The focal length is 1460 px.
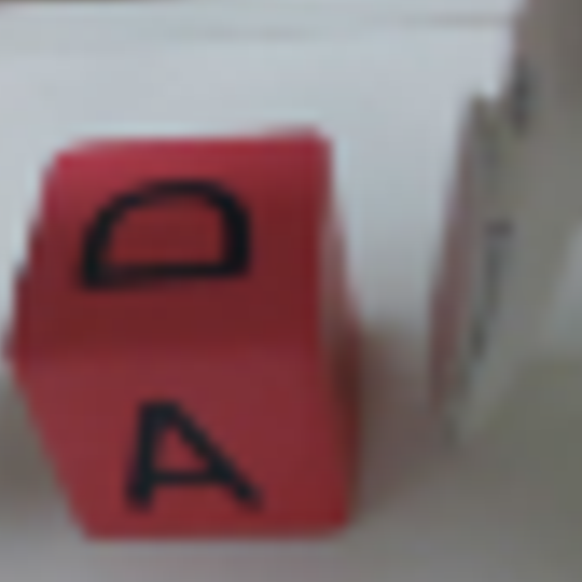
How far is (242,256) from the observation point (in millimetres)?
154

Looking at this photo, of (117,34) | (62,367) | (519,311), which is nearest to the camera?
(62,367)

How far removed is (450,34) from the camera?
0.23 metres

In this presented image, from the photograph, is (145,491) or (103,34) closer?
(145,491)

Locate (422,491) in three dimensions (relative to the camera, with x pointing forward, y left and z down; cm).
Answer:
(17.6, -1.6, 2.4)

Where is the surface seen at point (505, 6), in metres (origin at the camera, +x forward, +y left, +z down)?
(0.236, -0.034, -0.045)

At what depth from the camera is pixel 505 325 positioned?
173 millimetres

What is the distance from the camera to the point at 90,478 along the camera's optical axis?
166 millimetres

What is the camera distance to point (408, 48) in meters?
0.23

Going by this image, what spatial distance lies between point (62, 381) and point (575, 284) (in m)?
0.07

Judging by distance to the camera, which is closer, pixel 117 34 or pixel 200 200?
pixel 200 200

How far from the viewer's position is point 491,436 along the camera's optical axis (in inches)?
7.10

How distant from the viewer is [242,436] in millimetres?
158

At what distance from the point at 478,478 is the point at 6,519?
0.06 metres

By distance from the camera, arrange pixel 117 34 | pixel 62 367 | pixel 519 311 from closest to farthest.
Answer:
pixel 62 367
pixel 519 311
pixel 117 34

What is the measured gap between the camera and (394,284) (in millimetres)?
199

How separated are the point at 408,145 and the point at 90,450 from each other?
0.258 feet

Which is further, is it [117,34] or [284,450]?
[117,34]

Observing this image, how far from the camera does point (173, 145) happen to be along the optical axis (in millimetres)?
169

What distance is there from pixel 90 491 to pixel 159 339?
2.8cm

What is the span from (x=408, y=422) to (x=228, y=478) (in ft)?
0.10

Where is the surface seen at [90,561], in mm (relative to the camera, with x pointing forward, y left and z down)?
(176, 24, 33)
